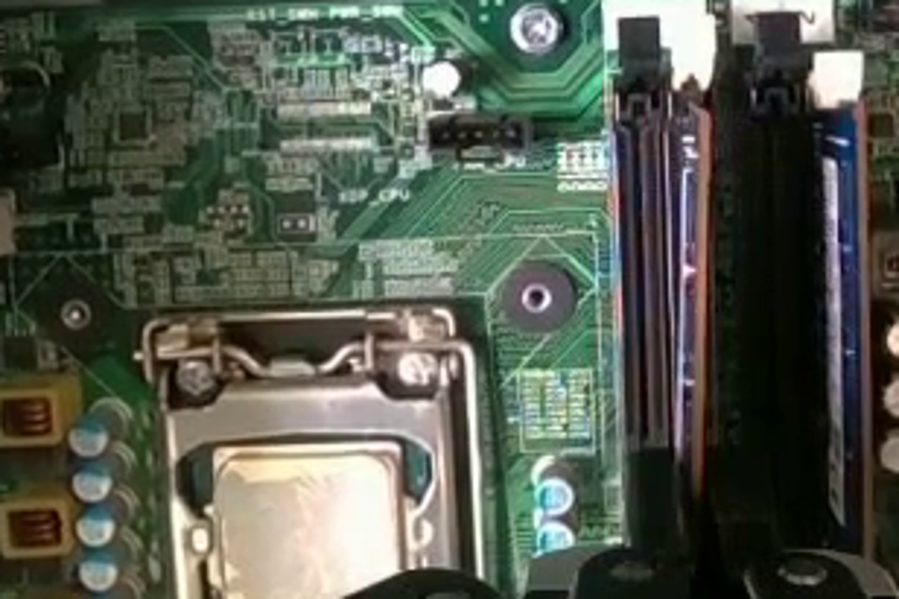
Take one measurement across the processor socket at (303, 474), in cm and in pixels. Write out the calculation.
Real span: about 4.9 cm
Endpoints: (172, 492), (479, 452)
Apparent span = sqrt((479 - 172)^2 + (492 - 452)^2) = 310 px
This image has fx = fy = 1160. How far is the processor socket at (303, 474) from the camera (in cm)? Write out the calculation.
Depth = focal length * real span / apparent span = 1160 * 4.9 / 310 = 18.3 cm
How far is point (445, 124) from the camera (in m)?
0.185
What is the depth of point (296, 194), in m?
0.185
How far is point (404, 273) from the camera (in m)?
0.187
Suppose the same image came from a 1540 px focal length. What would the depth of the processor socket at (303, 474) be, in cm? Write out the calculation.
Depth = focal length * real span / apparent span = 1540 * 4.9 / 310 = 24.3 cm
